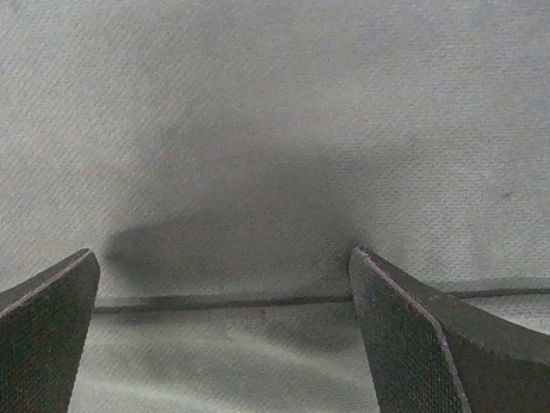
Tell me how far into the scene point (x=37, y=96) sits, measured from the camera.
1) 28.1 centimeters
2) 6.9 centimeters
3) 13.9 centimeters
3)
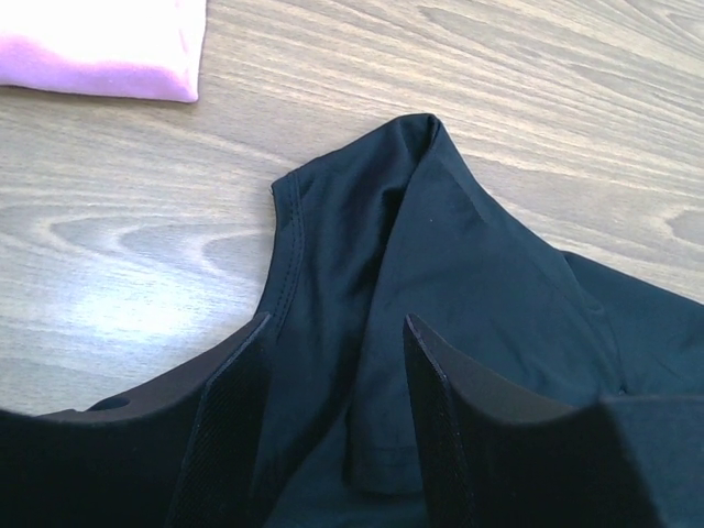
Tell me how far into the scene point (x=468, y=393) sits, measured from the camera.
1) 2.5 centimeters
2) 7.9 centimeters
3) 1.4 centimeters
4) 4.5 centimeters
2)
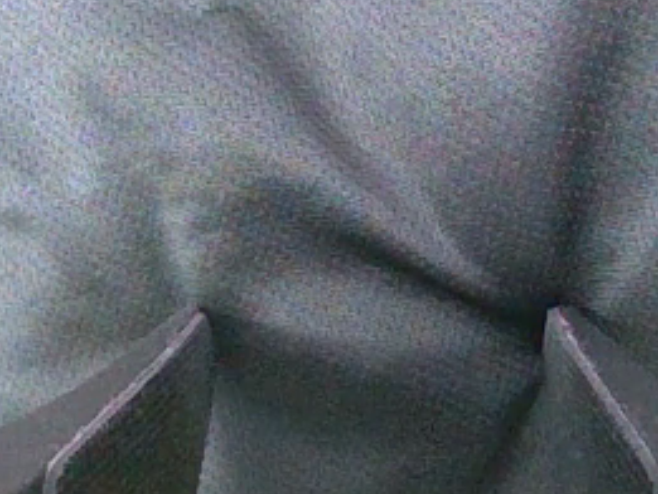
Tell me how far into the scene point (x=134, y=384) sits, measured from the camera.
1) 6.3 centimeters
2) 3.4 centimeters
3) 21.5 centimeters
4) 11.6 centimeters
4)
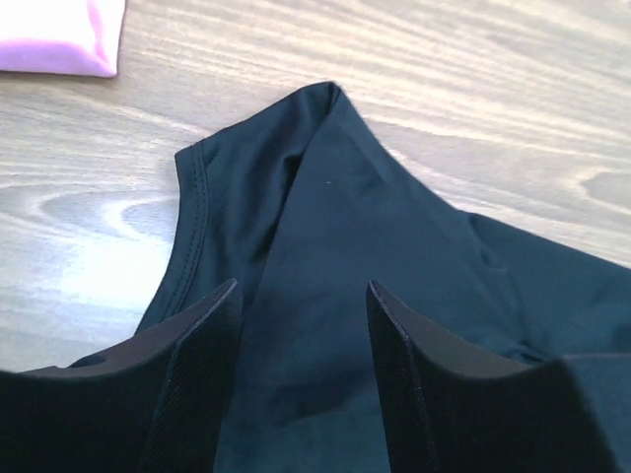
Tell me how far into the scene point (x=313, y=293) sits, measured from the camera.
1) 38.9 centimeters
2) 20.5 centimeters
2)
